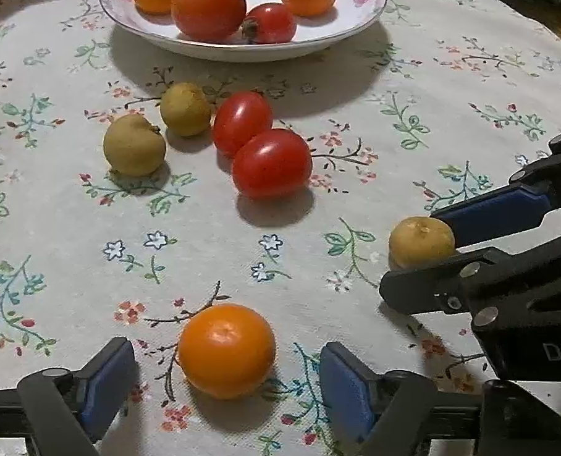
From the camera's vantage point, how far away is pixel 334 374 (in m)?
0.126

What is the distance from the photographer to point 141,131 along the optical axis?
7.68 inches

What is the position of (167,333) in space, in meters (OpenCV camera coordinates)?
(-0.042, 0.040, 0.167)

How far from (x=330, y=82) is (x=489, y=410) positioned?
21.5 centimetres

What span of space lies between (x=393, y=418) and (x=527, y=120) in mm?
247

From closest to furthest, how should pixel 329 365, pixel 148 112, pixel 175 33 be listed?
pixel 329 365
pixel 148 112
pixel 175 33

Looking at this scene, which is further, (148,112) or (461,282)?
(148,112)

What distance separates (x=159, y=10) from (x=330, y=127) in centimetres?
13.7

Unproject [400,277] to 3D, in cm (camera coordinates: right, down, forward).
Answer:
(4.4, 1.8, 16.5)

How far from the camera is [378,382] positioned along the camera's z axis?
0.108m

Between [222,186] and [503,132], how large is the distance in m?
0.171

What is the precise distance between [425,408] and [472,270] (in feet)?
0.184

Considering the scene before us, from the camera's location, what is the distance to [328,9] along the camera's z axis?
28.2 centimetres

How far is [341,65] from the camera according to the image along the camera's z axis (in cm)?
26.9

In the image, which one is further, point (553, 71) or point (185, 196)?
point (553, 71)

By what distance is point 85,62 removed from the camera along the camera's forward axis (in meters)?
0.259

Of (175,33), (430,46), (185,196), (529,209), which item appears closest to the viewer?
(529,209)

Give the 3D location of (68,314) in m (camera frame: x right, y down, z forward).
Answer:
(-0.083, 0.034, 0.166)

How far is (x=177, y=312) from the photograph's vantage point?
6.77 inches

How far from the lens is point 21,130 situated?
219 mm

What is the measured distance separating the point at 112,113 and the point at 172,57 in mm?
55

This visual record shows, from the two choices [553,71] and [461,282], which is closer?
[461,282]

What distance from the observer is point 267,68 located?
260mm
